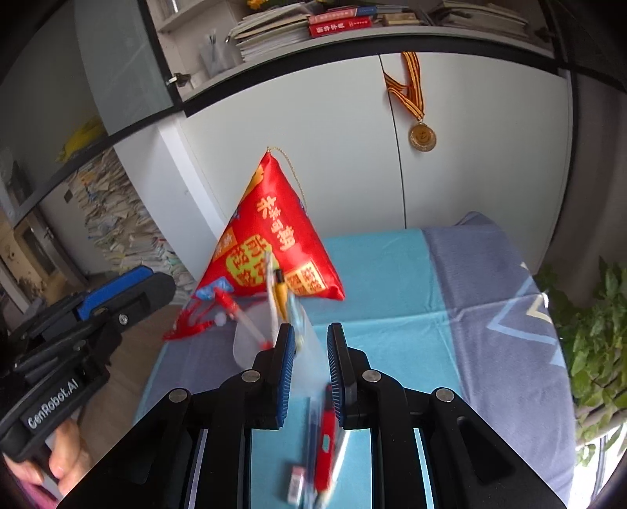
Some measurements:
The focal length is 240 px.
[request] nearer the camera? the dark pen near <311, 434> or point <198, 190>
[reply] The dark pen near <311, 434> is nearer the lens.
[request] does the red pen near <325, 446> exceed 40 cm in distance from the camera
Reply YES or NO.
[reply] NO.
